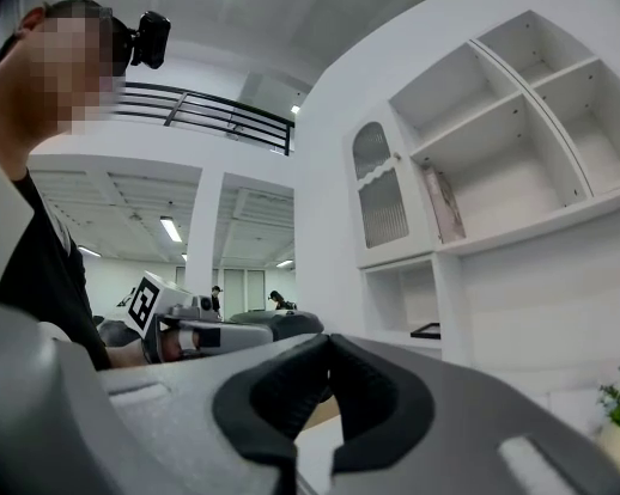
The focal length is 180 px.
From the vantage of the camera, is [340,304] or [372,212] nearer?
[372,212]

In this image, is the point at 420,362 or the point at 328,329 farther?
the point at 328,329

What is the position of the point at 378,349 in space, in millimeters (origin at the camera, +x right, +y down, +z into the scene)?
(36, 56, 87)

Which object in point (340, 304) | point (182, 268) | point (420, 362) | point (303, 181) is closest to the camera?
point (420, 362)

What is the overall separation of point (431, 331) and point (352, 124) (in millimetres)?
1393

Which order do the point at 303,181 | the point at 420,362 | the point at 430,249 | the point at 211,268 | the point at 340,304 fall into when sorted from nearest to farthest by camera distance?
the point at 420,362 < the point at 430,249 < the point at 340,304 < the point at 211,268 < the point at 303,181

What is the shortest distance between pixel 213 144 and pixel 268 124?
1.10m

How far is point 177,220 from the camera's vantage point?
308.6cm

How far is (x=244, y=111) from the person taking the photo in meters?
2.31

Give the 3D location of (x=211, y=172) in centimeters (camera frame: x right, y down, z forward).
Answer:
(-99.0, -73.0, 162.7)

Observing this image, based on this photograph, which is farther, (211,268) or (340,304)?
(211,268)

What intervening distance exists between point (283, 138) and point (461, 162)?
254.2cm

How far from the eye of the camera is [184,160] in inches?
59.91

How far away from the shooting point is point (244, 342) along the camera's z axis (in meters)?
0.16

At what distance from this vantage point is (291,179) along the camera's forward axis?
2094 millimetres

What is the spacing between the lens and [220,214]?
112.90 inches

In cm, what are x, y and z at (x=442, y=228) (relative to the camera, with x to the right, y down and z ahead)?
(40.2, -5.6, 46.6)

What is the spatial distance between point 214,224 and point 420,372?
69.09 inches

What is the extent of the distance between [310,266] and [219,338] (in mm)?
1427

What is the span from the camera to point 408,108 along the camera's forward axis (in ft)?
1.95

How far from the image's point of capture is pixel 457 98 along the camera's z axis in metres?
0.48

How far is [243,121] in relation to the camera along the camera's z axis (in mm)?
2299

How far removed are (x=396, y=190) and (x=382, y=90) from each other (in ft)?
3.15
